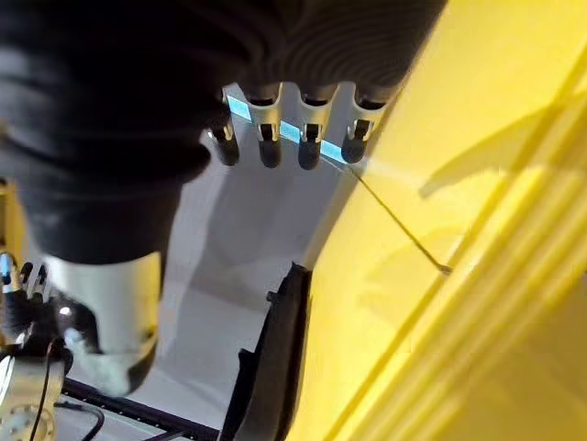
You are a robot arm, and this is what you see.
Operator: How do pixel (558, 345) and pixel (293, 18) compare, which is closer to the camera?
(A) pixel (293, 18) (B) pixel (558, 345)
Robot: (A) pixel (293, 18)
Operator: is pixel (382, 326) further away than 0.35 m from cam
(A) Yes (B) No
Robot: (B) No
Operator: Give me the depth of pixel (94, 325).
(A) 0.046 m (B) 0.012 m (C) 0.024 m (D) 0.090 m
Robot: (D) 0.090 m
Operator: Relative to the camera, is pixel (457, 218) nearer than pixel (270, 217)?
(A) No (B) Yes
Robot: (B) Yes
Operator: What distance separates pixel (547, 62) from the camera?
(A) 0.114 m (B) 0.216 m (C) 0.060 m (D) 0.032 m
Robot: (A) 0.114 m
